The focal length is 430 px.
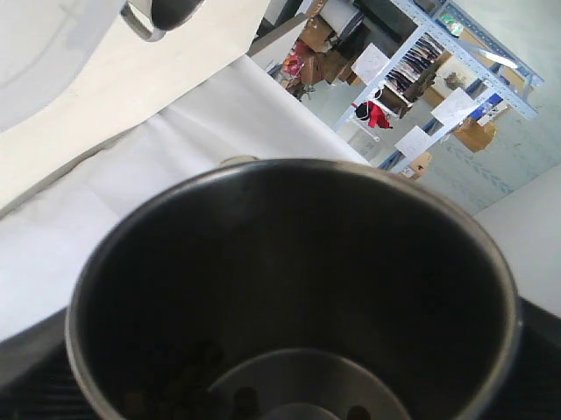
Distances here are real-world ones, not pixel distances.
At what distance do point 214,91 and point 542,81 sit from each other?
3341mm

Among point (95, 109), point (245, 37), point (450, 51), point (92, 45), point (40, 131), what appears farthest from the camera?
point (450, 51)

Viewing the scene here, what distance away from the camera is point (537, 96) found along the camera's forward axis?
3516mm

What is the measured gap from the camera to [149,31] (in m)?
0.38

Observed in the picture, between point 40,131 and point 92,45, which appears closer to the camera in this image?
point 92,45

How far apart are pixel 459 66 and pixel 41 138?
12.149ft

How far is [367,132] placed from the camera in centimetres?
396.6

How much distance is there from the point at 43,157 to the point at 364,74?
3738 mm

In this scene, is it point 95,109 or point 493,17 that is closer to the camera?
point 95,109

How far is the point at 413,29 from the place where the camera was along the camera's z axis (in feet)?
12.70

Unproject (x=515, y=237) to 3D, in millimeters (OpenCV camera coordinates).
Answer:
(1767, 335, 3272)

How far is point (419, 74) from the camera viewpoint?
12.088 feet

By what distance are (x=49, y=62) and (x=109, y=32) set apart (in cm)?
35.6

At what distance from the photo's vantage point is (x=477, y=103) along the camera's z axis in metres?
3.35

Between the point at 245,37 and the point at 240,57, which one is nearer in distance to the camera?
the point at 245,37

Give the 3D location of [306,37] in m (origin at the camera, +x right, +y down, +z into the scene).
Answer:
(0.240, -1.436, 3.992)

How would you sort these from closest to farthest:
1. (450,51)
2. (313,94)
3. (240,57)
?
(240,57) < (450,51) < (313,94)

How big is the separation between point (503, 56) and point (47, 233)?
3.57 m

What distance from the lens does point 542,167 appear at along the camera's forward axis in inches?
144.16

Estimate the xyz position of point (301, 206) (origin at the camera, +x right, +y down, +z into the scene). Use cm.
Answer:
(0.6, 0.4, 11.8)

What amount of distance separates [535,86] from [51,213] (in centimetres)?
361.9

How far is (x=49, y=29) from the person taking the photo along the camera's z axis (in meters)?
0.13

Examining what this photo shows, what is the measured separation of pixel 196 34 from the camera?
0.62 metres
